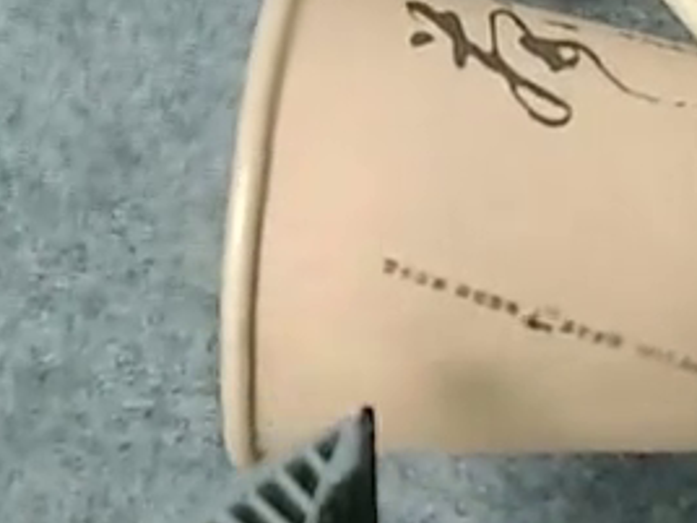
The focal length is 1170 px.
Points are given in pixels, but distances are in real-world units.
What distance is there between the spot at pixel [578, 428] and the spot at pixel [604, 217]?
29 mm

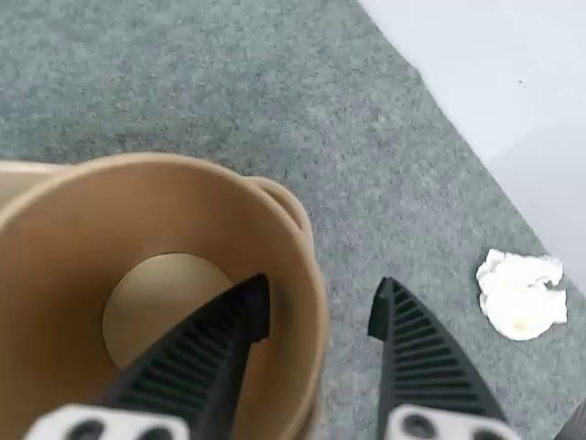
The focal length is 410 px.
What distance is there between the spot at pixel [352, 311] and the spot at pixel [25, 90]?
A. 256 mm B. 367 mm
A.

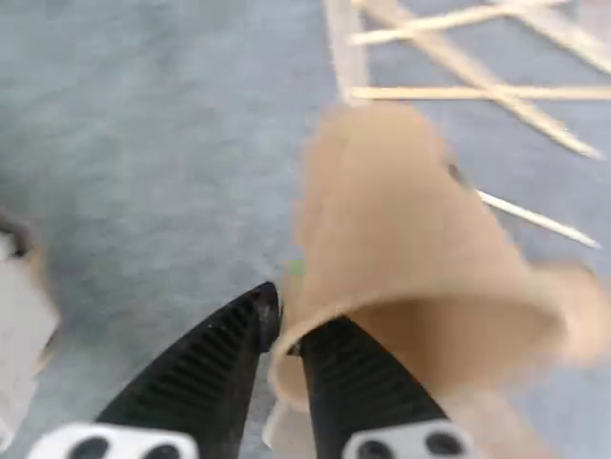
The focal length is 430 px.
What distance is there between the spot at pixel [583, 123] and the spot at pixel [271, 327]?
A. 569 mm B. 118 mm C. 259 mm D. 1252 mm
C.

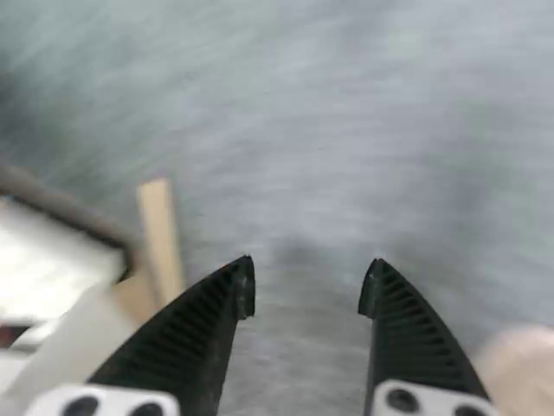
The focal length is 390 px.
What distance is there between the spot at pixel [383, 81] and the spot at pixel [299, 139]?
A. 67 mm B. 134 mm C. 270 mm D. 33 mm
D.

